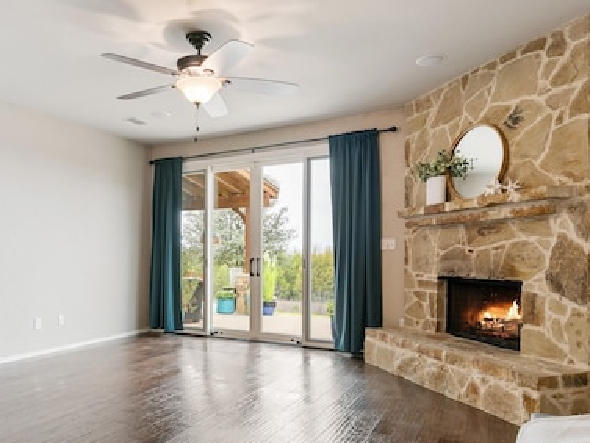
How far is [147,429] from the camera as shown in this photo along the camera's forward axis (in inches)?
121

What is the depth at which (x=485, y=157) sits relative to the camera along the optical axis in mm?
4525

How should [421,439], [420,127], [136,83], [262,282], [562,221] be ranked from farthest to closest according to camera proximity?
1. [262,282]
2. [420,127]
3. [136,83]
4. [562,221]
5. [421,439]

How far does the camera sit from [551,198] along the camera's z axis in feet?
12.5

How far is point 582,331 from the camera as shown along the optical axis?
364cm

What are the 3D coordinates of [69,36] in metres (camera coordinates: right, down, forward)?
(-1.76, -1.43, 3.51)

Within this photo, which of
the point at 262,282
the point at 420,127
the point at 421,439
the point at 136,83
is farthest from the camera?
the point at 262,282

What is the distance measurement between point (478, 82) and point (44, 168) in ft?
15.7

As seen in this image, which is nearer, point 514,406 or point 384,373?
point 514,406

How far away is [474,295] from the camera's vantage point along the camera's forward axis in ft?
15.9

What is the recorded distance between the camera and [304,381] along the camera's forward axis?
452 cm

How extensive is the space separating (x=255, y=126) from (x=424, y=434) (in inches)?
169

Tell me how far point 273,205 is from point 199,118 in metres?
1.54

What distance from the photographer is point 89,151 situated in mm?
6098

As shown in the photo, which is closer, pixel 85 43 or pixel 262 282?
pixel 85 43

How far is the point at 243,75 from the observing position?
4.50m

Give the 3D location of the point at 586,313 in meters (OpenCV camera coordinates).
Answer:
(2.03, 0.67, 3.62)

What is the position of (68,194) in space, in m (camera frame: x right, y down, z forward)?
(-2.94, -0.35, 5.72)

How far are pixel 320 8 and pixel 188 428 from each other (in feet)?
10.00

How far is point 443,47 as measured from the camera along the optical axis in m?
4.16

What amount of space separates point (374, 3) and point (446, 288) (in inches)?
116

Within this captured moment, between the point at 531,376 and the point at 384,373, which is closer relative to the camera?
the point at 531,376

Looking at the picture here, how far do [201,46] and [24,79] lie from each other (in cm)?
202
